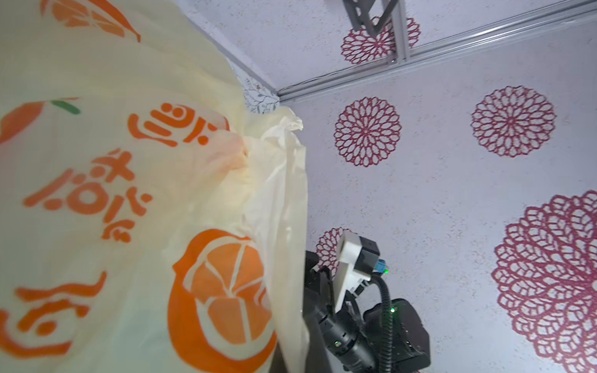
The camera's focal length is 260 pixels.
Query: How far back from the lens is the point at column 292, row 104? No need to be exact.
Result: It's 94 cm away.
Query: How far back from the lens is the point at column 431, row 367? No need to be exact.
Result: It's 68 cm away.
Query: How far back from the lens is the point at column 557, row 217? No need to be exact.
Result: It's 59 cm away.
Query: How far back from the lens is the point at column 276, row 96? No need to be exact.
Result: It's 87 cm away.
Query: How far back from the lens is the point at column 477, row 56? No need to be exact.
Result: It's 68 cm away.
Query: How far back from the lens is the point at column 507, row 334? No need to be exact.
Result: It's 61 cm away.
